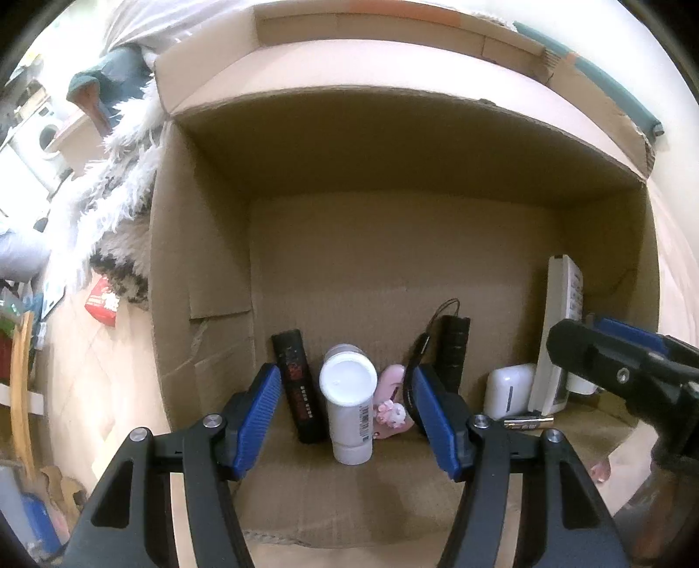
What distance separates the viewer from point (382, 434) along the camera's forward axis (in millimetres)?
164

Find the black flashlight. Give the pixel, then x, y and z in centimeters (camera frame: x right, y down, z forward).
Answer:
(455,354), at (6.9, 3.7, 16.0)

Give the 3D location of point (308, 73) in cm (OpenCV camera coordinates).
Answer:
(-1.5, -8.8, 7.8)

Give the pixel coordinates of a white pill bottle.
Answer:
[350,406]

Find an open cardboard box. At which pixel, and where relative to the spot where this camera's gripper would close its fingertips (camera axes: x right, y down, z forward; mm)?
(393, 262), offset (31, -57, 42)

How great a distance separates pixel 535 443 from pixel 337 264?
5.77 inches

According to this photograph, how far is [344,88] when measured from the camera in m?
0.071

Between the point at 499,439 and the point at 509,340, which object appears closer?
the point at 499,439

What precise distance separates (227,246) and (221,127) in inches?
2.66

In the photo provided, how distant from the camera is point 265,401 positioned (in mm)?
94

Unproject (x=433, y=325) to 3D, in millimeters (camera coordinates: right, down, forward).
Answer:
(58, 19, 174)

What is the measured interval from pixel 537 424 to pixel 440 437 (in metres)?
0.133

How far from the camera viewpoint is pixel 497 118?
78mm

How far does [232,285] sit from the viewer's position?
0.462ft

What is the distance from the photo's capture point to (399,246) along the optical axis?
172mm

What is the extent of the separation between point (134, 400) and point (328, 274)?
0.671 ft

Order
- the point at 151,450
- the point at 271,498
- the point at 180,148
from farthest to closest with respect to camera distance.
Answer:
the point at 271,498
the point at 180,148
the point at 151,450

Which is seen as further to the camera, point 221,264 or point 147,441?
point 221,264

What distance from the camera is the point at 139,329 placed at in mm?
193

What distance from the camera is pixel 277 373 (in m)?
0.112

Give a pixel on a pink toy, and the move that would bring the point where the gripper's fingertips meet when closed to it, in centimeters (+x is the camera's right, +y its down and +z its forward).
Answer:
[391, 402], offset (2.8, 3.2, 2.8)
